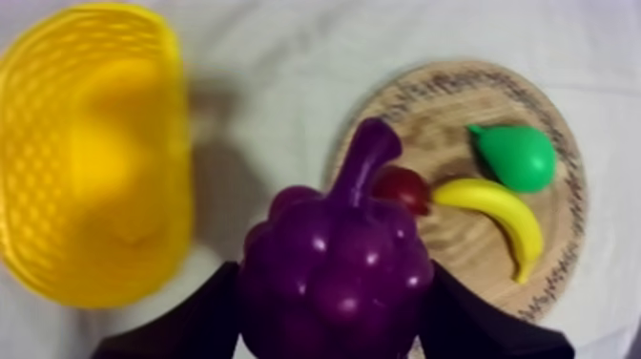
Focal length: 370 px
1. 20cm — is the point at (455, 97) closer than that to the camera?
no
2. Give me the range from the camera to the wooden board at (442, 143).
36.5cm
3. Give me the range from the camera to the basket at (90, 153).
33.9cm
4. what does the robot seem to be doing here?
moving toy fruit between the board and basket
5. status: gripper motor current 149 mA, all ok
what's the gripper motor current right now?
149 mA
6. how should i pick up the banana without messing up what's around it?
grip it gently across the middle of its curve and lift straight up so you don't bump the things beside it.
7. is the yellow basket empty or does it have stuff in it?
it looks empty.
